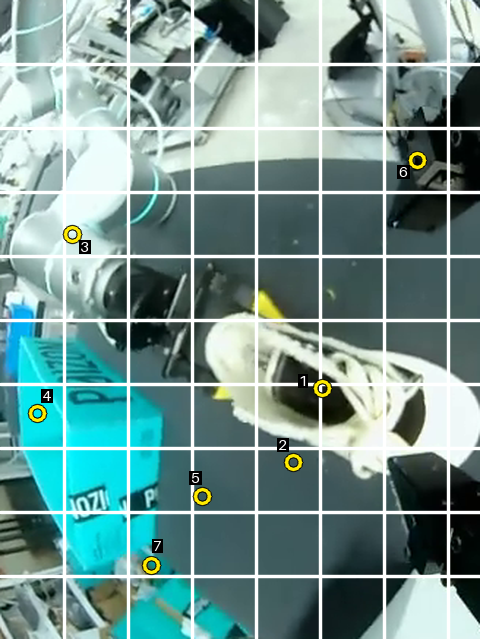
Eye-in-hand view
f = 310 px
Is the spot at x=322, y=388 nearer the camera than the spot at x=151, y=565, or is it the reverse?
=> spot at x=322, y=388
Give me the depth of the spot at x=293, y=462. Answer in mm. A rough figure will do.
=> 295
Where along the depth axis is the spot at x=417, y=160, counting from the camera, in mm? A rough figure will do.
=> 69
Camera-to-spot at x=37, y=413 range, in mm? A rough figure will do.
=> 622
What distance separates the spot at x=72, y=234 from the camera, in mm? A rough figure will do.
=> 328
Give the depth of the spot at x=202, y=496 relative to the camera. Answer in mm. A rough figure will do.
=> 376
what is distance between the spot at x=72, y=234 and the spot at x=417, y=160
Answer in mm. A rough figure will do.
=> 368
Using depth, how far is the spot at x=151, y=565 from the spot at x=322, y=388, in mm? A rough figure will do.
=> 1887
